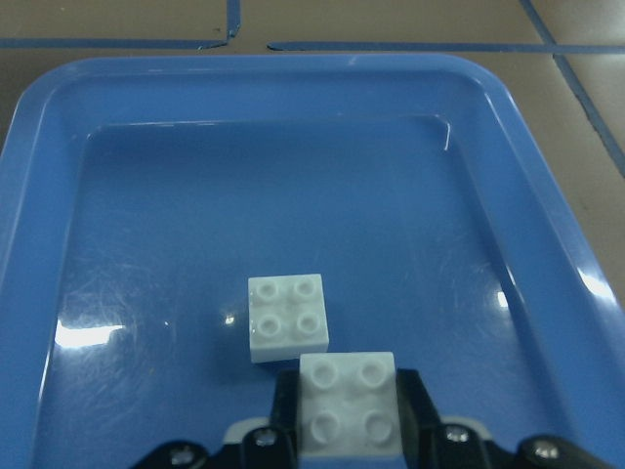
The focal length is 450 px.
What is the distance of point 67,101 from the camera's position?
0.24m

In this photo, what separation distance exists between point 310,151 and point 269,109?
0.119 feet

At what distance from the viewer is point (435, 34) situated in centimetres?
34.0

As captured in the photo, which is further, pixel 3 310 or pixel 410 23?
pixel 410 23

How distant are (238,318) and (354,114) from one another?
0.15 meters

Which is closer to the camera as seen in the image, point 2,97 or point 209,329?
point 209,329

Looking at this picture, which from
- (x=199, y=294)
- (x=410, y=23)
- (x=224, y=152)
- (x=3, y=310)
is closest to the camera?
(x=3, y=310)

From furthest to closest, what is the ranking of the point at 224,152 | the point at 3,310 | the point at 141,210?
the point at 224,152, the point at 141,210, the point at 3,310

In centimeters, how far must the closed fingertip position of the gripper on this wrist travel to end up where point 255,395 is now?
4.7

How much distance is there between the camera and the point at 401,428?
0.408 ft

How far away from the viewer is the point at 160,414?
0.18 metres

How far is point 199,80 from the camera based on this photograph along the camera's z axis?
0.25 m

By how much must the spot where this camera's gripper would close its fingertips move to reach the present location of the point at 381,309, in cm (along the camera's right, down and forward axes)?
(1.9, -2.3, 5.3)

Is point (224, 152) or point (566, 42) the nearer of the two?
point (224, 152)

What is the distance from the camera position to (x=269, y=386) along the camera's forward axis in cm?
19.0

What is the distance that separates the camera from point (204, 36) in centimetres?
31.8

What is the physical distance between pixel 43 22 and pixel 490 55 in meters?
0.32

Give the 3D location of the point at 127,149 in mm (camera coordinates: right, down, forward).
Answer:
(-107, -46, 254)

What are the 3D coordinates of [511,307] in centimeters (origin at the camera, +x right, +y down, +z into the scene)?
(9.3, 3.7, 21.8)

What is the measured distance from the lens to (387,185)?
0.25m

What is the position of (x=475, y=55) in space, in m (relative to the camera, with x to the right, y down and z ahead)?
(0.115, -0.129, 0.329)

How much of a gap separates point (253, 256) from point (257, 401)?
6.9 cm

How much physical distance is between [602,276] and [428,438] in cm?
13.1

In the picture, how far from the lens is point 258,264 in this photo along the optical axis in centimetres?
22.1

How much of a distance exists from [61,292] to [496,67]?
308mm

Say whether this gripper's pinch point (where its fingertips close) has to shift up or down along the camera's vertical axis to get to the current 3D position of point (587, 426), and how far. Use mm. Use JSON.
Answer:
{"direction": "down", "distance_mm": 20}

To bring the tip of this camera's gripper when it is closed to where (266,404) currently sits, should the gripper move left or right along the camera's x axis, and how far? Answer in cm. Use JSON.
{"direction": "left", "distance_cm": 3.2}
